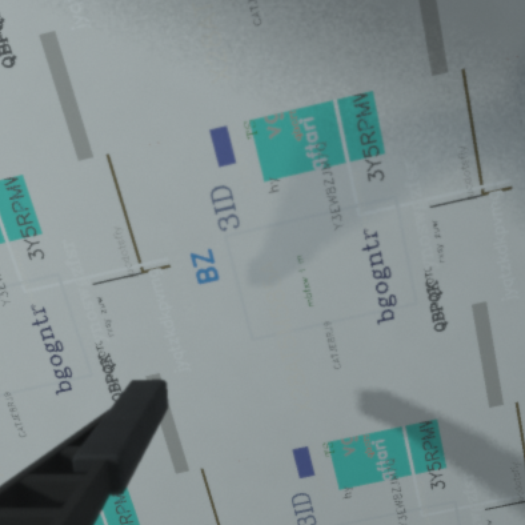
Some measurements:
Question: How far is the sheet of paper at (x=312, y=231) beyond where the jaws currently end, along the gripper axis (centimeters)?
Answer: Roughly 4.4 centimeters

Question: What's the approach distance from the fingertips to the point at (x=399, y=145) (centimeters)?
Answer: Roughly 4.5 centimeters

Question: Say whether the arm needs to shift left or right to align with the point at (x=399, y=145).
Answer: Right

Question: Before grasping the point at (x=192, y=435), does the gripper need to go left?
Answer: Yep

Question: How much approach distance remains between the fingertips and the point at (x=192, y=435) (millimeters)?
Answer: Roughly 43 millimeters

